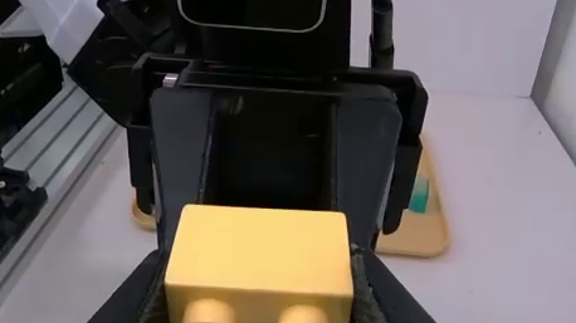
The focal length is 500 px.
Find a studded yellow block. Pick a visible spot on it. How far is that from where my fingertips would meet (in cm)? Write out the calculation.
Where the fingertips would meet: at (257, 274), depth ≈ 9.5 cm
Studded yellow block: at (259, 285), depth ≈ 8.1 cm
Forward = object depth - fingertip depth = 8.1 - 9.5 = -1.4 cm
Right of the fingertips ≈ 0.0 cm
Down from the fingertips ≈ -0.3 cm
Total distance = √(forward² + right² + down²) = √((-1.4)² + 0.0² + (-0.3)²) = 1.4 cm
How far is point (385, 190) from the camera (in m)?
0.13
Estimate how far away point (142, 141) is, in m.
0.18
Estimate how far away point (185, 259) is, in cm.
8.6
